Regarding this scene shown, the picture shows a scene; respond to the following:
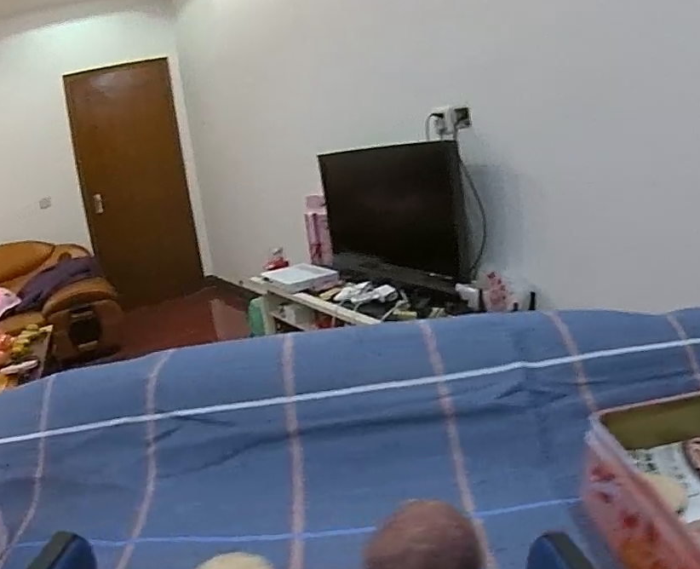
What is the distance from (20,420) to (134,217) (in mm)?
4084

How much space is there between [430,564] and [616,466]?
103mm

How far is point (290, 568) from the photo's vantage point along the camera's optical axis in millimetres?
213

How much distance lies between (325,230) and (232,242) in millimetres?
1663

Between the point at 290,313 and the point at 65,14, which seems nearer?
the point at 290,313

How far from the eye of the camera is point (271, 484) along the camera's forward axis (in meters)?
0.271

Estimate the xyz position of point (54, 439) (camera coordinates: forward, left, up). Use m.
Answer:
(0.302, 0.200, -0.098)

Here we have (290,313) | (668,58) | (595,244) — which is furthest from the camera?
(290,313)

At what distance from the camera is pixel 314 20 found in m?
2.226

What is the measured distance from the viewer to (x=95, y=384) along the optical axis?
32.4cm

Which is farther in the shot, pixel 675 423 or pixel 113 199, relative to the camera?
pixel 113 199

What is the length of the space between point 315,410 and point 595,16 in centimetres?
132.3

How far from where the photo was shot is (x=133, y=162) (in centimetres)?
399.3

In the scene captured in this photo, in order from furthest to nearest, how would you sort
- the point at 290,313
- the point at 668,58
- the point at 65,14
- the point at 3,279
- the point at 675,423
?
the point at 65,14 > the point at 3,279 > the point at 290,313 > the point at 668,58 > the point at 675,423

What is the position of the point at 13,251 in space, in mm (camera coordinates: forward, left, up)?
(3259, 2432, 351)

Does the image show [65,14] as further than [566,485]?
Yes

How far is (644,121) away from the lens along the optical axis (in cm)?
109.6

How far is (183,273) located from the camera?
4347mm

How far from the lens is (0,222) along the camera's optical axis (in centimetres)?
341.9

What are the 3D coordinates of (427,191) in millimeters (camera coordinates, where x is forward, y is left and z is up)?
(1639, -245, 301)

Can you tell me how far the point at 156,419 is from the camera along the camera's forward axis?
0.992 feet

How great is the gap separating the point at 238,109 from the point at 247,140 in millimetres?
232

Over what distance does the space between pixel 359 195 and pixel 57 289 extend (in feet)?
7.302
